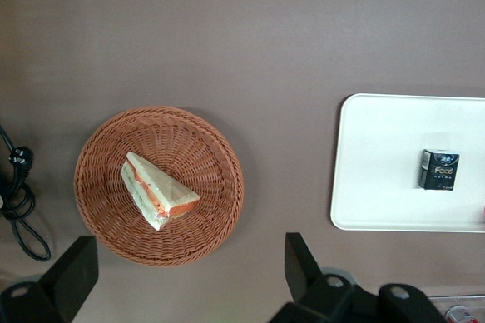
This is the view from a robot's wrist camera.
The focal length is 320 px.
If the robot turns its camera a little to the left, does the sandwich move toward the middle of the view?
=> Yes
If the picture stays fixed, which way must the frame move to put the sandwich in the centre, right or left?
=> Left
